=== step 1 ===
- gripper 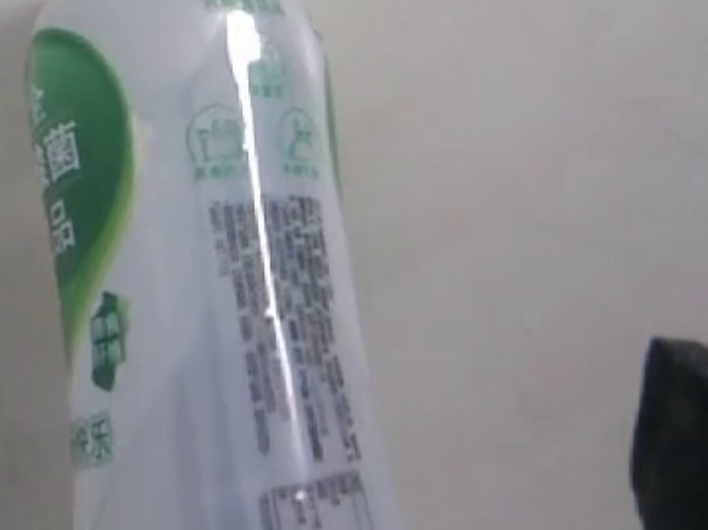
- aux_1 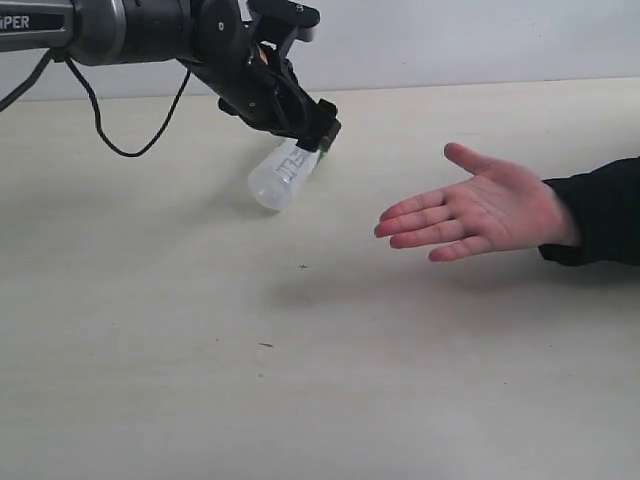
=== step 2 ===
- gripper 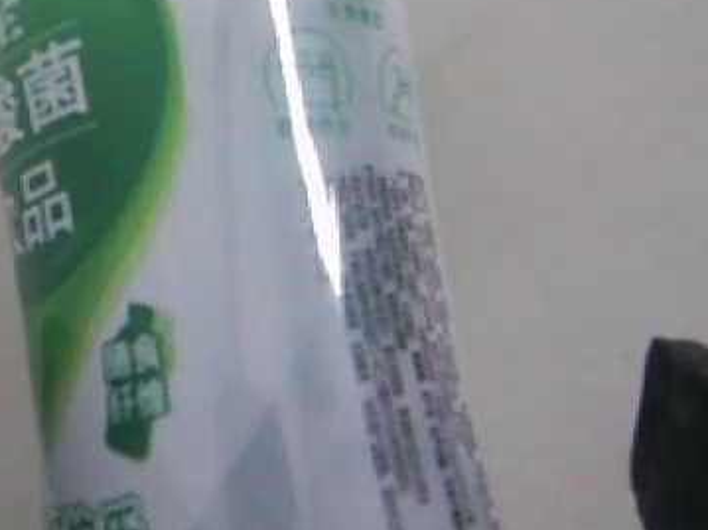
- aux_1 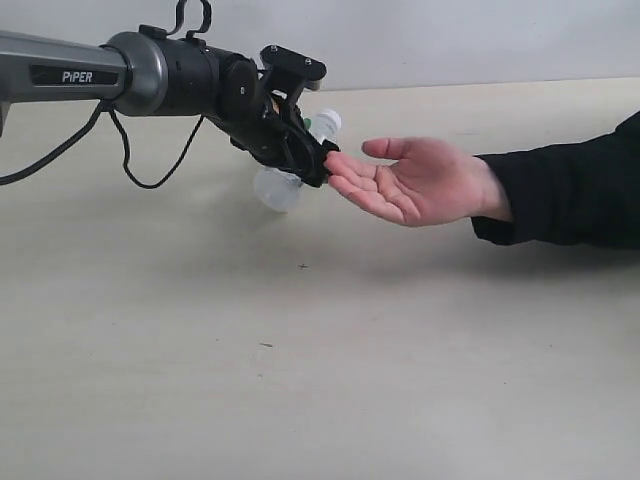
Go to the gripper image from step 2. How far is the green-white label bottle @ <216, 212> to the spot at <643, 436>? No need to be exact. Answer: ~0.06 m.
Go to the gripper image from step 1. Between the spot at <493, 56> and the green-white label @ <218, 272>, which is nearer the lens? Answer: The green-white label @ <218, 272>.
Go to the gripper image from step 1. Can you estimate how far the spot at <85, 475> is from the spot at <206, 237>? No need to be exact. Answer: ~0.04 m.
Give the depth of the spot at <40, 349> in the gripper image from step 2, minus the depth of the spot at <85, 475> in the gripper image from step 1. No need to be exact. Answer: -0.05 m.
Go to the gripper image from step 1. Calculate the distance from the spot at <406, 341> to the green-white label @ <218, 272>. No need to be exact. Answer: ~0.07 m.
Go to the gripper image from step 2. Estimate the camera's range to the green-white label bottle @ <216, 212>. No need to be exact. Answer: ~0.11 m.
